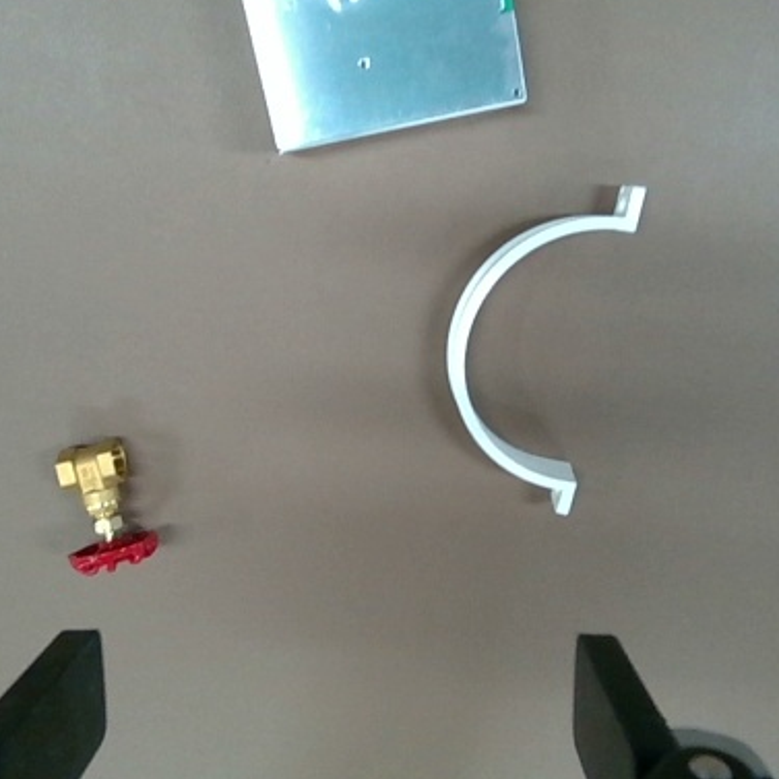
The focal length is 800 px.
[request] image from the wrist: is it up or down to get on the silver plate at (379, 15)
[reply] up
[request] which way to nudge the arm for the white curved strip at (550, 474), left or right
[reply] right
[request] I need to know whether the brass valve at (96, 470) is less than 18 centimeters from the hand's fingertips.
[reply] no
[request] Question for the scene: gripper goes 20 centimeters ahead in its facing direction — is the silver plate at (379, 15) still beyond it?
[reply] yes
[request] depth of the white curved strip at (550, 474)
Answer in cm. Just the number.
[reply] 48.7
